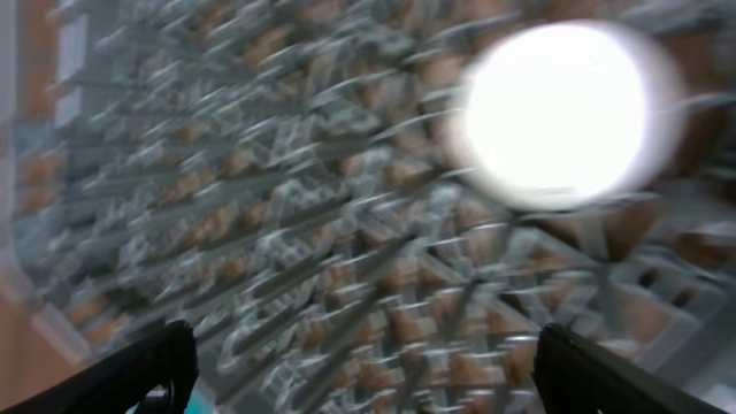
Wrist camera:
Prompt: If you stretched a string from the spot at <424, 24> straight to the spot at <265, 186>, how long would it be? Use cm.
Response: about 17.2 cm

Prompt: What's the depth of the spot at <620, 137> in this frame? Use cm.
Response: about 19.5 cm

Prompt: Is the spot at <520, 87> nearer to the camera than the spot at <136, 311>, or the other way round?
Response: the spot at <520, 87>

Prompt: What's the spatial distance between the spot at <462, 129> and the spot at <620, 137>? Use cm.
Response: about 8.3 cm

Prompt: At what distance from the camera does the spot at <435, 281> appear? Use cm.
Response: about 26.0 cm

